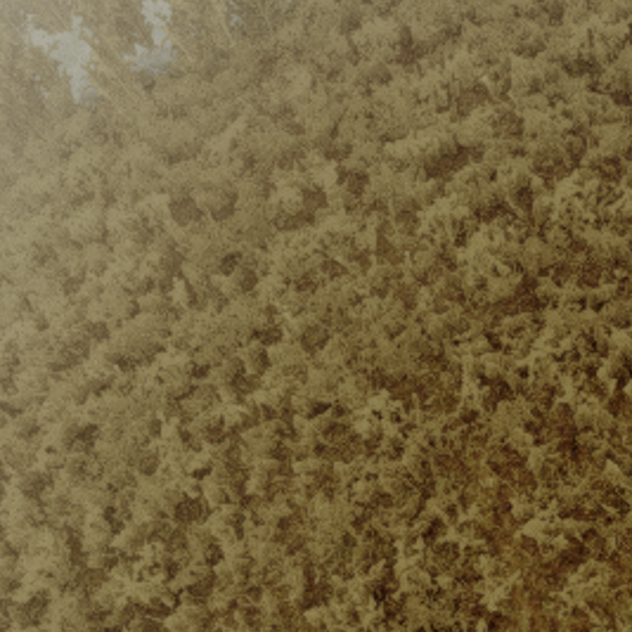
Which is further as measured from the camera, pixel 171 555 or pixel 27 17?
pixel 27 17

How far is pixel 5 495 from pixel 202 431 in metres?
2.52

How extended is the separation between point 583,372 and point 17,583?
6266 mm

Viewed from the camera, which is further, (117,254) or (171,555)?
(117,254)

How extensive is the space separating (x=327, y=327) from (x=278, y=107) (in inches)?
150

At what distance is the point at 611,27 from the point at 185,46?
622cm

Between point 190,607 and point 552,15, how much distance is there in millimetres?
8167

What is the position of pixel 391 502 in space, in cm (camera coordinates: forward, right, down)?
(757, 71, 168)

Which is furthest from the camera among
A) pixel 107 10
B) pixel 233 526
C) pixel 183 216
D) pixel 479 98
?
pixel 107 10

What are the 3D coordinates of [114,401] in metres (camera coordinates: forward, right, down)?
(8.44, -2.18, 0.85)

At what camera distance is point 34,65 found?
12.0m

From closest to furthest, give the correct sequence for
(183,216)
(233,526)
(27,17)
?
(233,526)
(183,216)
(27,17)

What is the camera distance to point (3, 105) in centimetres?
1118

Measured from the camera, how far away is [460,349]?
7.66 metres

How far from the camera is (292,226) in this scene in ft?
31.4

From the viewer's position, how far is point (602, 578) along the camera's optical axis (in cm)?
656

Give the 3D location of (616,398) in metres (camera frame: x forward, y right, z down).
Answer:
(7.24, 2.77, 0.69)

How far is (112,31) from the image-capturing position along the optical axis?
1230 cm

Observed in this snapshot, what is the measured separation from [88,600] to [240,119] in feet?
19.9

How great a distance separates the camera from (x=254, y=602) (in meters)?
7.47

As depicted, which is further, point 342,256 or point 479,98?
point 479,98

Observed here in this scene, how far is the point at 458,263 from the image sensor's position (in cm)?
793

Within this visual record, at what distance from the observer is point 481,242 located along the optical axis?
7.91 meters
